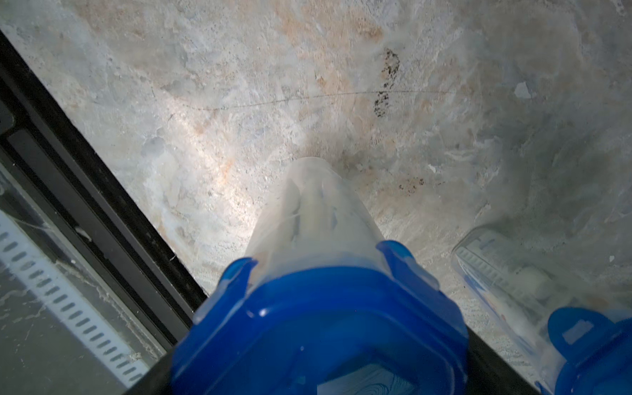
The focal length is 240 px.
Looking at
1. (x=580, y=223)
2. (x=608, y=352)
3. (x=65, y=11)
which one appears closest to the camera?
(x=608, y=352)

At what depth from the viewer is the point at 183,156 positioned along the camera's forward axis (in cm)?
24.3

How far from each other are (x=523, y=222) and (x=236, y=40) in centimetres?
36.5

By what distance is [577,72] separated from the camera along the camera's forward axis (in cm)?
23.0

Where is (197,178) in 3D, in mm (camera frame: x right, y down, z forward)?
(-120, -19, 249)

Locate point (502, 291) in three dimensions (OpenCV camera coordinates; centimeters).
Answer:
(15.9, 7.4, 19.8)

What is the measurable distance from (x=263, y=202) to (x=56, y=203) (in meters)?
0.204

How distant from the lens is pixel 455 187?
0.262 meters

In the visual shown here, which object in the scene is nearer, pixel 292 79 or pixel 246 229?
pixel 292 79

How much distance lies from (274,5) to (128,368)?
41.1 centimetres

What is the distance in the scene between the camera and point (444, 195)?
0.865 feet

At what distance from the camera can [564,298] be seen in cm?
16.2

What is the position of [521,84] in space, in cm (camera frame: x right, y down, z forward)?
(21.1, -10.8, 23.2)

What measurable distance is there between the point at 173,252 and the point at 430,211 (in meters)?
0.290

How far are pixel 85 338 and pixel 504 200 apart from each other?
505 millimetres

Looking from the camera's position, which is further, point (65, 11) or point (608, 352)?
point (65, 11)

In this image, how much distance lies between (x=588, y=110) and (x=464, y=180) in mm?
147

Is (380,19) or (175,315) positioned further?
(175,315)

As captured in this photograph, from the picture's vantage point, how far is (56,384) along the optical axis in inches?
12.10

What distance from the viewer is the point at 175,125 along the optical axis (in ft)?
0.769

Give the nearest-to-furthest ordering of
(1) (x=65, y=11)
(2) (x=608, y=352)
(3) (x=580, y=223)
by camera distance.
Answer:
(2) (x=608, y=352) → (1) (x=65, y=11) → (3) (x=580, y=223)

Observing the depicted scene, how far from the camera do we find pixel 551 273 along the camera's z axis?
18.2 cm

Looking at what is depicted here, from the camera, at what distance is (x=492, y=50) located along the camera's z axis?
0.730ft
